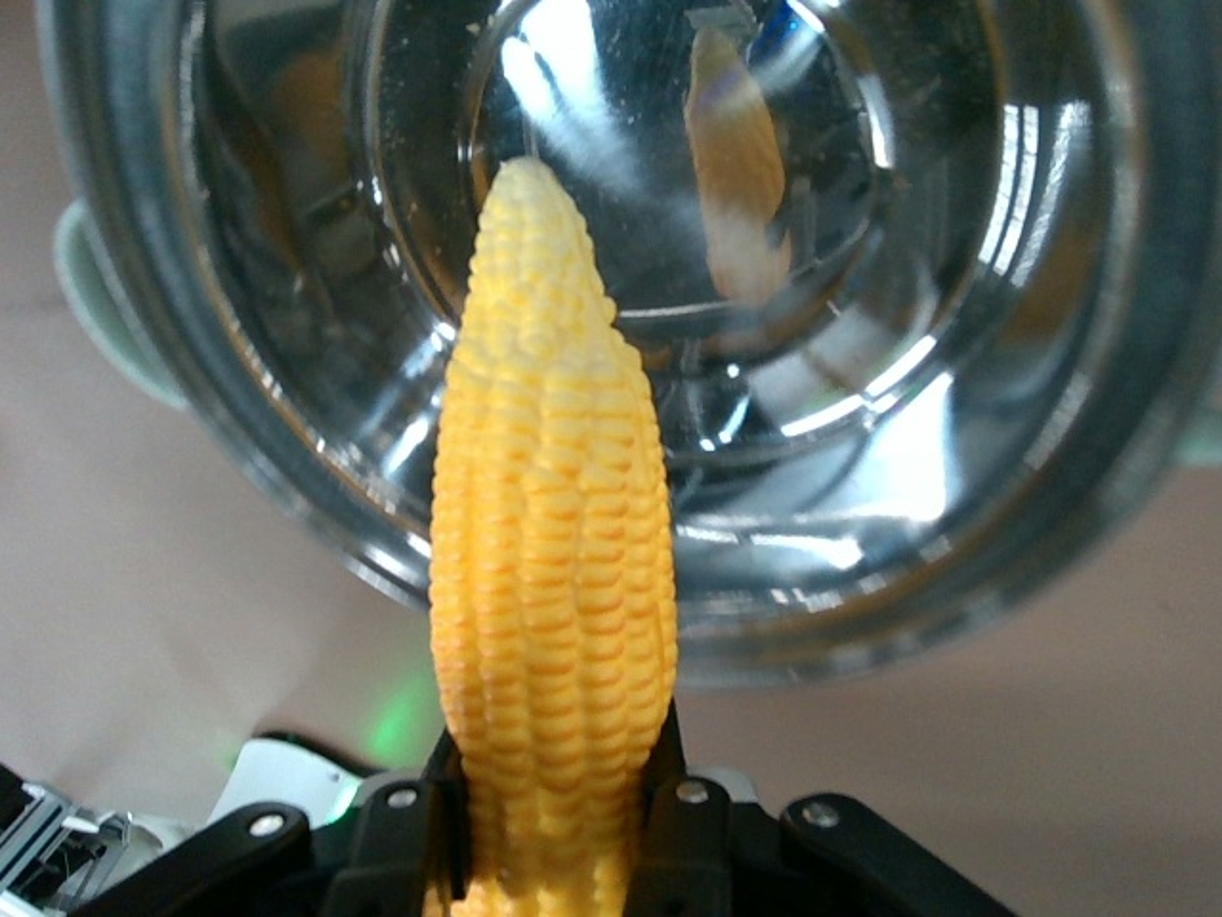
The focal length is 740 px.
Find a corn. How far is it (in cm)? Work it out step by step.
Pixel: (554, 574)
Opposite edges: (432, 537), (669, 537)
Size in pixels = 669 - 432 = 237 px
Actual size ≈ 4.1 cm
Depth = focal length · actual size / size in pixels = 740 · 4.1 / 237 = 12.8 cm
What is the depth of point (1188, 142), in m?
0.148
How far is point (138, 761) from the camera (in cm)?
78.3
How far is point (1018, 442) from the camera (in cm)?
20.6
